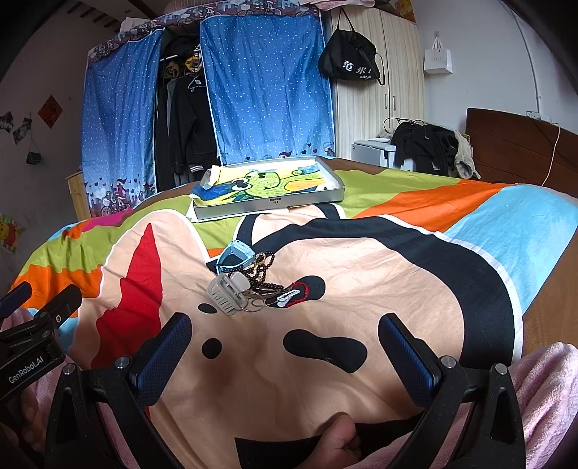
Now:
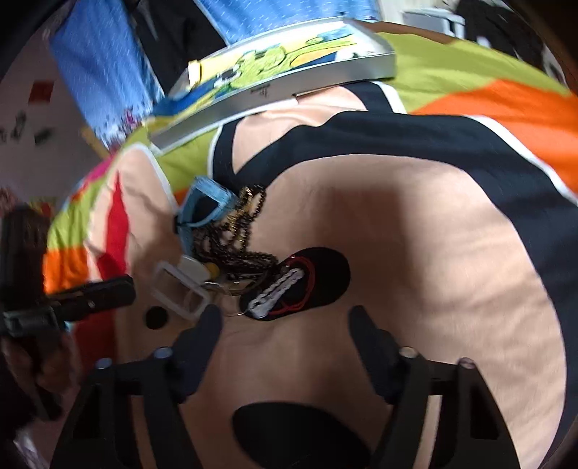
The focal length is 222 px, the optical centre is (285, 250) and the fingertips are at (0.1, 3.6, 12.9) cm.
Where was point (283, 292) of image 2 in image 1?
[292, 296]
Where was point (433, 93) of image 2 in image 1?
[362, 208]
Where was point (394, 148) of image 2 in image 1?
[340, 235]
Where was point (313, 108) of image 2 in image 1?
[299, 215]
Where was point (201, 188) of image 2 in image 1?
[236, 247]
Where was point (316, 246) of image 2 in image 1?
[308, 275]
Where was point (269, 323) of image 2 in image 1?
[286, 308]
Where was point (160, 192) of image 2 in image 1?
[193, 245]
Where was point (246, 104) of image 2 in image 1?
[261, 207]
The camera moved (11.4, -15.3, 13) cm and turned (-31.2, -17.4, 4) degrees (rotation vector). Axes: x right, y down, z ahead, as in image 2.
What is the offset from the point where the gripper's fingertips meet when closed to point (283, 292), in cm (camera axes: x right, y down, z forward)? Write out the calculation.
Match in image 1: (292, 296)
Lens distortion: small
Without the rotation = (292, 296) rotated by (31.2, 17.4, -4) degrees = (365, 166)
Parallax in y = 166 − 292 = -126 px
Pixels from centre = 166 − 250 = -84 px
Depth = (focal length × move down − pixels from centre × move ahead) / parallax = (222 × (-15.3) − (-84) × 13) / (-126) = (-3396.6 − (-1092)) / (-126) = -2304.6 / (-126) = 18.3 cm
Right of the camera = (x − centre x) × depth / focal length = (283 − 285) × 18.3 / 222 = -0.2 cm
Down from the camera = (y − centre y) × depth / focal length = (292 − 250) × 18.3 / 222 = 3.5 cm
From the fingertips = (right, down, depth) − fingertips = (-0.2, 3.5, 18.3) − (0.1, 3.6, 12.9) = (-0.3, -0.1, 5.4) cm
Would the fingertips close on that exact spot? no
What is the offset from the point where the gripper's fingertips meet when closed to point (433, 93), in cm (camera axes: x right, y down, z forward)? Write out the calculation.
Match in image 1: (362, 208)
Lens distortion: too large to triangulate
Estimated depth ≈ 15.2 cm
Right of the camera ≈ 16.0 cm
Down from the camera ≈ -17.0 cm
From the fingertips = (right, down, depth) − fingertips = (16.0, -17.0, 15.2) − (0.1, 3.6, 12.9) = (15.9, -20.6, 2.3) cm
Would the fingertips close on that exact spot? no
